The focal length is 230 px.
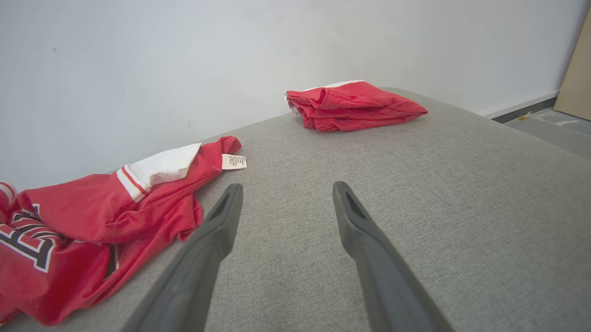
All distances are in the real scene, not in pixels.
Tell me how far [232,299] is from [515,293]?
18.7 centimetres

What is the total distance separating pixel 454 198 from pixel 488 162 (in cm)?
6.9

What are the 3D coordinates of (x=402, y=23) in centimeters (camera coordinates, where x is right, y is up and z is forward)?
(27.3, 41.6, 57.0)

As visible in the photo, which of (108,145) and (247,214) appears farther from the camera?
(108,145)

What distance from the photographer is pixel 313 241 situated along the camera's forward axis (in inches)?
7.50

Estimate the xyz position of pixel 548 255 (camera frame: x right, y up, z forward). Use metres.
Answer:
(0.169, -0.049, 0.142)

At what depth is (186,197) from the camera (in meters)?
0.234

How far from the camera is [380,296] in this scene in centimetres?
6.2

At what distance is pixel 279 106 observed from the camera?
616 mm

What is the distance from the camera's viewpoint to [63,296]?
16.9 cm

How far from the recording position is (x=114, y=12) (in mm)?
443

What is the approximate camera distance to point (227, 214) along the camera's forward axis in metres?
0.088

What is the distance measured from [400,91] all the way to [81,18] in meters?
0.680

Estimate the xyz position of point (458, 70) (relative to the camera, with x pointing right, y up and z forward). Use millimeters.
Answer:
(489, 345, 668)

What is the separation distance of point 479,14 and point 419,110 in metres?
0.583

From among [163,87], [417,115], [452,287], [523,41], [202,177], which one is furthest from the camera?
[523,41]

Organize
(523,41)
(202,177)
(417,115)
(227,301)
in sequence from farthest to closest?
(523,41), (417,115), (202,177), (227,301)

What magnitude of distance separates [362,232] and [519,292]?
133 millimetres

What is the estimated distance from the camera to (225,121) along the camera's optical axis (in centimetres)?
60.6

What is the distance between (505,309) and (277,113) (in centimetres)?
59.1

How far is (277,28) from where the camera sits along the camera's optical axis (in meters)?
0.524

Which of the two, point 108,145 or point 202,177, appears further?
point 108,145

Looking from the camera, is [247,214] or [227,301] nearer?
[227,301]
